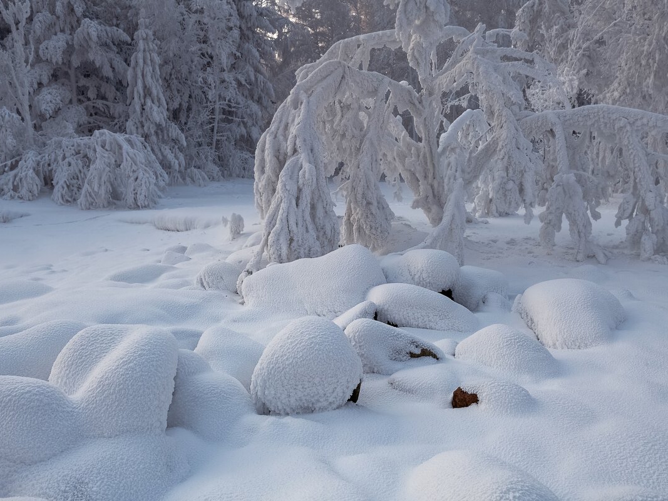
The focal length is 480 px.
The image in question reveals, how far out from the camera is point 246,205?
9977 mm

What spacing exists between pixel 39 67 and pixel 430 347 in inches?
566

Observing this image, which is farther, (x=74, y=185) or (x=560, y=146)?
(x=74, y=185)

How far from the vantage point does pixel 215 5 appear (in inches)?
565

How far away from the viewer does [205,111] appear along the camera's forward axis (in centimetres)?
1551

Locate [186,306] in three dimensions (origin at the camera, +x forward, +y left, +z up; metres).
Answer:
(3.26, 1.00, -0.38)

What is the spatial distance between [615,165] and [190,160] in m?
12.8

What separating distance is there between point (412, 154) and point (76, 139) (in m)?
7.86

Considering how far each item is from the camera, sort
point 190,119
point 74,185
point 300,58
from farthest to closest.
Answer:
point 300,58, point 190,119, point 74,185

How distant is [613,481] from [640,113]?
13.4 ft

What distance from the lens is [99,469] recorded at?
4.56 ft

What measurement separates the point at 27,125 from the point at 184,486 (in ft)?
39.7

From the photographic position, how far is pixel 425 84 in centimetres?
515

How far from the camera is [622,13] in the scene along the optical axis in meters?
9.70

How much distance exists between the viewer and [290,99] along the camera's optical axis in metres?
4.35

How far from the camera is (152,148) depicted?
43.1ft

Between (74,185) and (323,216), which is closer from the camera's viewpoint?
(323,216)

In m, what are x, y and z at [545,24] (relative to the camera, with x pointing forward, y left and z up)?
(10.63, -4.71, 5.04)

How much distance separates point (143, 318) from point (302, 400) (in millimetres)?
1580

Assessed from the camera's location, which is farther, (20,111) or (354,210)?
(20,111)

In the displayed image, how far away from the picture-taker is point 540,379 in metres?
2.13

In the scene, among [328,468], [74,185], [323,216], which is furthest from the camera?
[74,185]

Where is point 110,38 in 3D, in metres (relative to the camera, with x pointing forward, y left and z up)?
(13.58, 6.26, 5.94)
